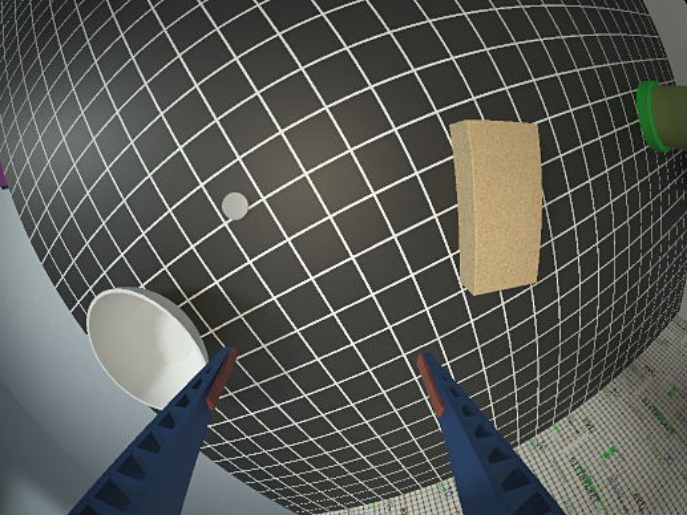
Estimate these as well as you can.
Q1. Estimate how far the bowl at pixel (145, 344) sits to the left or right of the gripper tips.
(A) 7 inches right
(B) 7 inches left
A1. B

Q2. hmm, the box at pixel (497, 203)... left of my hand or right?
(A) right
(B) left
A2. A

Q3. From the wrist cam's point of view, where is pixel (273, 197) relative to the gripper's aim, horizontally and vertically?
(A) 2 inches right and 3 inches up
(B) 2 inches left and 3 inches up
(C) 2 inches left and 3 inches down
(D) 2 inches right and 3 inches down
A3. B

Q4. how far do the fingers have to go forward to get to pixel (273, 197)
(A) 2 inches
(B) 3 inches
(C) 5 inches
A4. B

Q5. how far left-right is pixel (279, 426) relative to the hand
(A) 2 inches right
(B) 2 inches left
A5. B

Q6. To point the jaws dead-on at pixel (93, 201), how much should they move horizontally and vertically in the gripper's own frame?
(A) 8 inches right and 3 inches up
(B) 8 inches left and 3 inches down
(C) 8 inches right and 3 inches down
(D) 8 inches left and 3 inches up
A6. D

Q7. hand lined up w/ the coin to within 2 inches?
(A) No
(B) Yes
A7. A

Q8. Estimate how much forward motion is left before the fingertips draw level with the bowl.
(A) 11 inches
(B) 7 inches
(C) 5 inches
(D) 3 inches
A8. D

